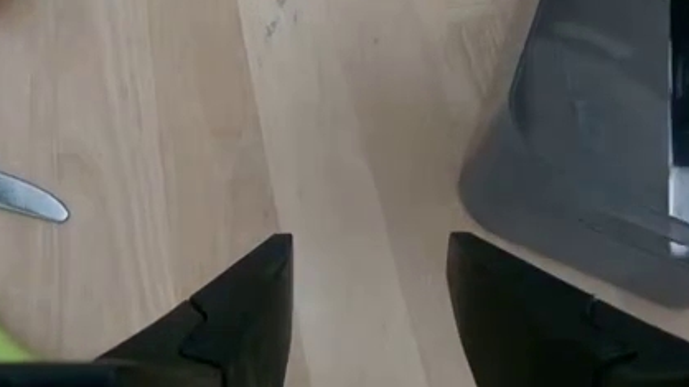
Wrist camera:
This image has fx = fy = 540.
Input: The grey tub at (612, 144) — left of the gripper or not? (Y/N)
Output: N.
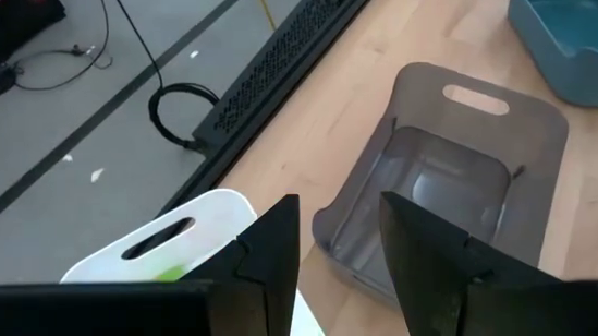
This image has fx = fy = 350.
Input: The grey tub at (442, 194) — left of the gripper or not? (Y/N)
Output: N.
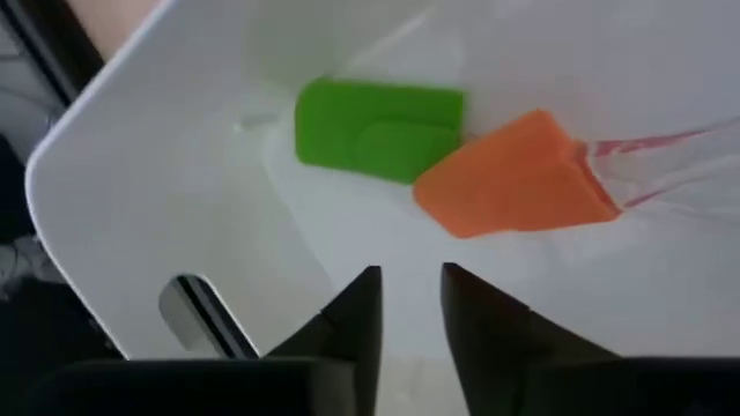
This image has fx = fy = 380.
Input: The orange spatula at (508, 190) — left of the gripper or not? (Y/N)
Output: N.
